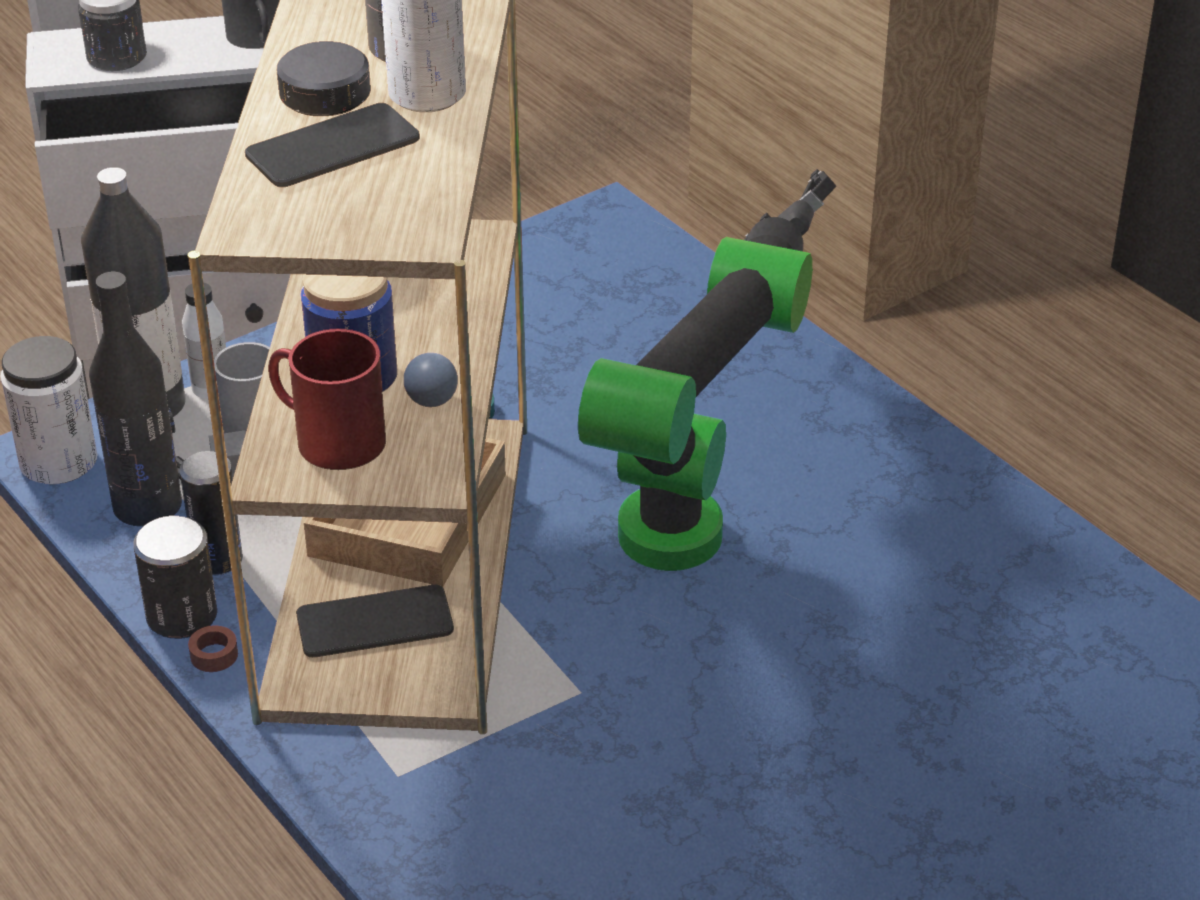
> How far away does the bottle @ (132, 414) sit from the point where this was shot? Reply in plain English.
The bottle @ (132, 414) sits 8.1 feet from the camera.
> From the camera, how far is the mug @ (334, 397)? Reply in plain English.
The picture puts the mug @ (334, 397) at a depth of 7.0 feet.
> how far between the point at (157, 529) and the can @ (323, 78)
Reply in plain English.
The distance from the point at (157, 529) to the can @ (323, 78) is 1.7 feet.
> distance camera the ball @ (430, 379)
Reply in plain English.
The ball @ (430, 379) lies at roughly 7.3 feet from the camera.
> Less than 3 feet from the camera: is that where the can @ (323, 78) is? (yes/no)
no
> From the viewpoint of this shot, is the point at (715, 305) under 3.3 feet away? (yes/no)
no
> Estimate the distance between the camera and the point at (144, 379). Reply in plain English.
From the viewpoint of this photo, the point at (144, 379) is 8.1 feet away.
> Compute the depth of the point at (213, 538) in camera coordinates. Reply in plain English.
The camera sees the point at (213, 538) at a depth of 8.1 feet.
